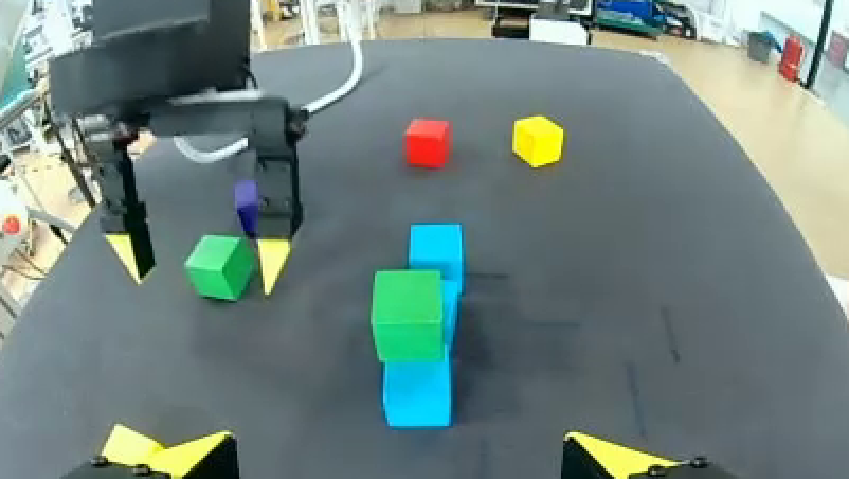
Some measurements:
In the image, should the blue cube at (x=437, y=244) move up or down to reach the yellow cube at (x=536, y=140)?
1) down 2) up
2
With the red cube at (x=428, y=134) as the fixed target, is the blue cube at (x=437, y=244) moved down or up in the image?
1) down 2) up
2
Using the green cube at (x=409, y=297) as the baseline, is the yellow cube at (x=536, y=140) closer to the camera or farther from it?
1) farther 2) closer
1
